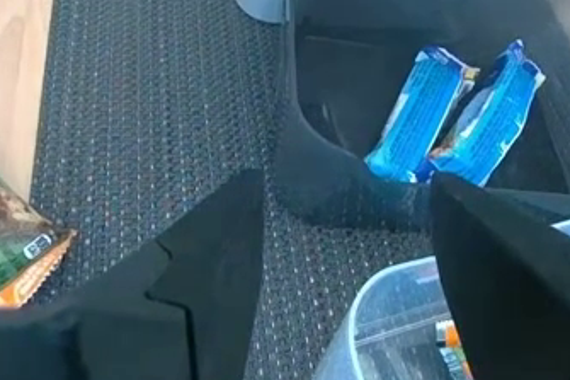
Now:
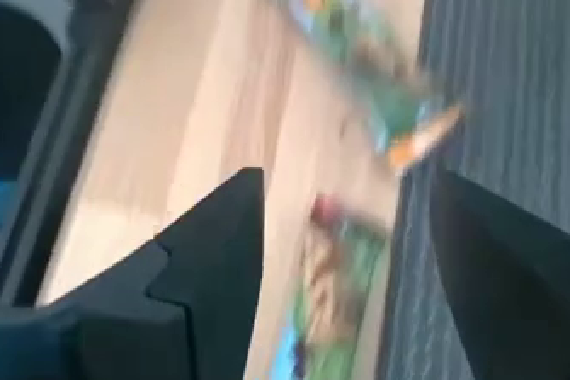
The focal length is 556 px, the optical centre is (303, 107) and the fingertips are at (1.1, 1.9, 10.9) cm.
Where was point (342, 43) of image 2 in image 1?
out of view
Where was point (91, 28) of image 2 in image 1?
out of view
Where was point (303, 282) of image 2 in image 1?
out of view
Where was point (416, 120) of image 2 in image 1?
[24, 260]
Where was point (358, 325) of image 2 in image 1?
out of view
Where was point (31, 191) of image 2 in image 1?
out of view
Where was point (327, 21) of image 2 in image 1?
out of view
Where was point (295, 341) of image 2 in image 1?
out of view
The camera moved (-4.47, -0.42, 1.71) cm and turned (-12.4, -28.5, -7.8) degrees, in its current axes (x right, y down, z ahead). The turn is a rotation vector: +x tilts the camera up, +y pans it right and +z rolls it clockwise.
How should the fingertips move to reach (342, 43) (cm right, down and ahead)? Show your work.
Same point in image 1: out of view, so can't triangulate
Depth ~ 25.9 cm
Right of the camera = (x - centre x) * depth / focal length = (342 - 303) * 25.9 / 556 = 1.8 cm
Down from the camera = (y - centre y) * depth / focal length = (43 - 107) * 25.9 / 556 = -3.0 cm
Offset = (right, down, depth) - fingertips = (1.8, -3.0, 25.9) - (1.1, 1.9, 10.9) = (0.7, -4.9, 15.0) cm
Between the fingers? no
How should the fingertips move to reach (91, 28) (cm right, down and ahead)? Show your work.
Same point in image 1: out of view, so can't triangulate
Depth ~ 29.6 cm
Right of the camera = (x - centre x) * depth / focal length = (91 - 303) * 29.6 / 556 = -11.3 cm
Down from the camera = (y - centre y) * depth / focal length = (28 - 107) * 29.6 / 556 = -4.2 cm
Offset = (right, down, depth) - fingertips = (-11.3, -4.2, 29.6) - (1.1, 1.9, 10.9) = (-12.4, -6.1, 18.7) cm
Between the fingers? no
